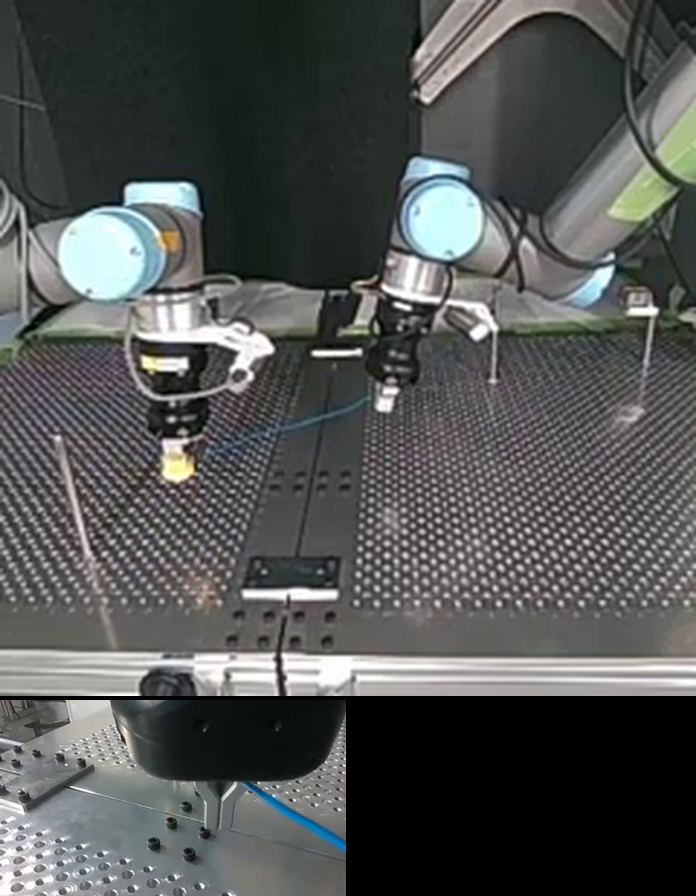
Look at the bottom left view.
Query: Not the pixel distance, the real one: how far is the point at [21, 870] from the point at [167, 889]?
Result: About 10.6cm, straight-line.
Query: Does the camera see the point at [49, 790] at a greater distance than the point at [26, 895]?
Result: Yes.
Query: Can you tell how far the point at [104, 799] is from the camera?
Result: Roughly 31.7cm from the viewpoint.
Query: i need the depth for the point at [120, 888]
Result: About 22.0cm from the camera.
